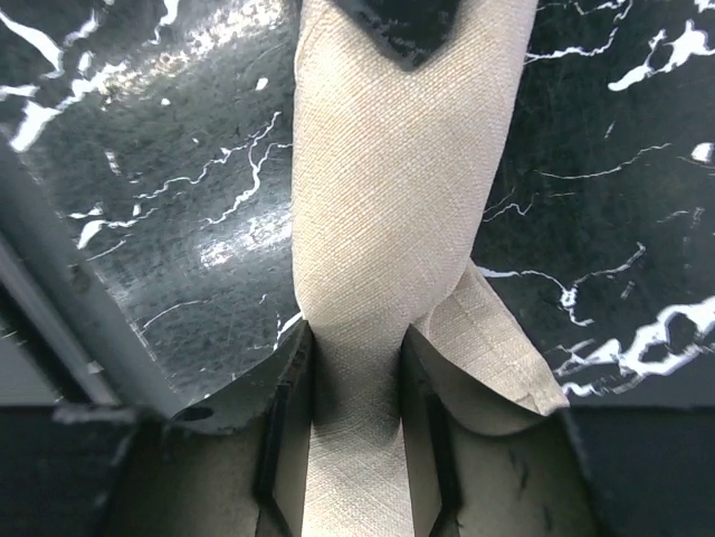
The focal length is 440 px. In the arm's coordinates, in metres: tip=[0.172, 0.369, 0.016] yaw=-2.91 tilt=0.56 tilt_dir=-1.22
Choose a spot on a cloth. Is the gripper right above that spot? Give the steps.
Cloth: at (398, 148)
Spot straight below the gripper: (356, 330)
Offset right in the picture ≈ 0.013 m
Offset up in the picture ≈ 0.061 m
Picture right, in the arm's axes = (cos(yaw), sin(yaw)) = (cos(-2.91), sin(-2.91)) = (-0.973, -0.230)
Picture up, in the arm's axes = (-sin(yaw), cos(yaw)) = (0.230, -0.973)
Move = offset right · picture right + offset up · picture up = 0.013 · (-0.973, -0.230) + 0.061 · (0.230, -0.973) = (0.001, -0.062) m
New position = tip + move = (0.172, 0.369) + (0.001, -0.062) = (0.173, 0.307) m
Length of the move = √(0.001² + (-0.062)²) = 0.062 m
Lined up (within 0.02 m)? 0.062 ≥ 0.02, so no
